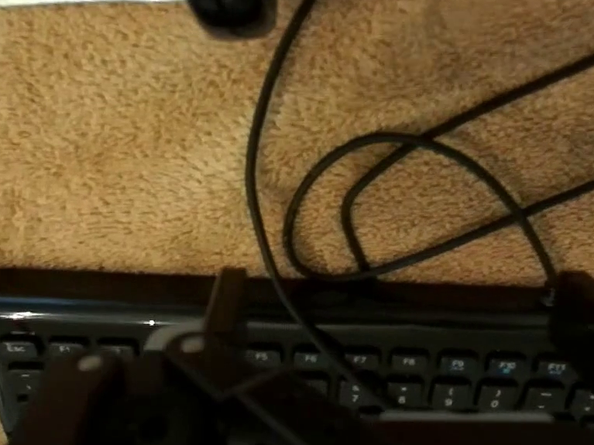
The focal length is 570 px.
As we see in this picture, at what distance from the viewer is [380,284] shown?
0.225m

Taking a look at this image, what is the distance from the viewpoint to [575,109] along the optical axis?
197 mm

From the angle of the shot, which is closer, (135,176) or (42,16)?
(42,16)

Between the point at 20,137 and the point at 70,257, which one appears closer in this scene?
the point at 20,137

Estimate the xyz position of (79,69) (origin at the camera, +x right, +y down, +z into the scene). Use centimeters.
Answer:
(-7.4, -5.2, 19.2)

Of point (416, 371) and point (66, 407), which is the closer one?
point (66, 407)

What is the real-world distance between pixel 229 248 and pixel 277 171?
0.123 feet

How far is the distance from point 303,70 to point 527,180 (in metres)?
0.090

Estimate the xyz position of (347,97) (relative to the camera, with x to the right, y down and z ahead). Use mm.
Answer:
(17, -43, 194)

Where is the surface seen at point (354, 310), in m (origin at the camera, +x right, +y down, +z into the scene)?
(0.021, 0.033, 0.214)

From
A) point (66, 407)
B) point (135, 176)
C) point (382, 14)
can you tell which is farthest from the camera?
point (135, 176)

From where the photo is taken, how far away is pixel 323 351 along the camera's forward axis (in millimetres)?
211

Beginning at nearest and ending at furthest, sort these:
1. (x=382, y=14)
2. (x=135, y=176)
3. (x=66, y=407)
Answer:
(x=66, y=407)
(x=382, y=14)
(x=135, y=176)

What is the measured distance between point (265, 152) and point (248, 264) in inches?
1.84

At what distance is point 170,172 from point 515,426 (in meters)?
0.149

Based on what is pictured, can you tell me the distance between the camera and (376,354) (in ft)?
0.703

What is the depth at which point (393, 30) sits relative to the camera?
7.30 inches

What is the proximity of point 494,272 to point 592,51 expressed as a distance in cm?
8.6

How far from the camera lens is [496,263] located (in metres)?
0.222

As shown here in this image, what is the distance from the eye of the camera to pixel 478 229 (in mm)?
211

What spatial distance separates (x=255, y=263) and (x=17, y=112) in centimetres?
10.1

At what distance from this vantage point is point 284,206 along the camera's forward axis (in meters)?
0.212

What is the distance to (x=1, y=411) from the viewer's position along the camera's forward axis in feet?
0.762
